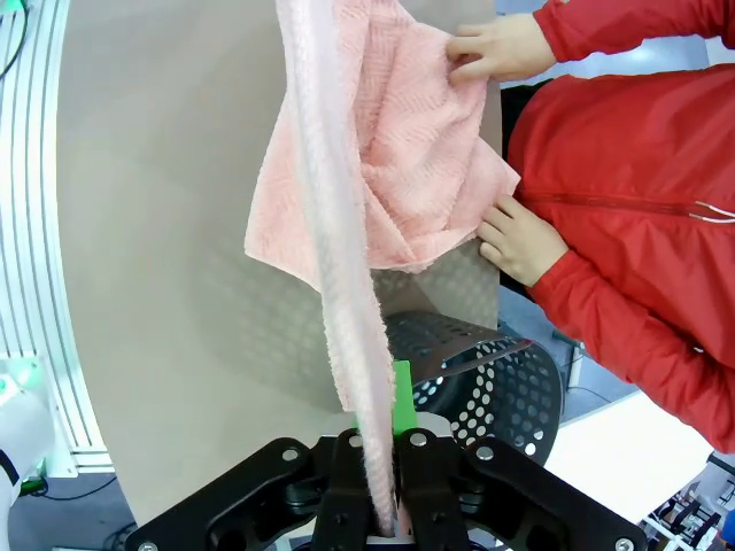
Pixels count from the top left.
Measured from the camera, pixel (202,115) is 0.432 m away.
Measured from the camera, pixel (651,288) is 0.396 m away.
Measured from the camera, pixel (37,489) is 0.547 m away.
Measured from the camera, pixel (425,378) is 0.354 m away.
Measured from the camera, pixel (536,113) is 0.537 m away.
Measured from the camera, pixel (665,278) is 0.373 m away.
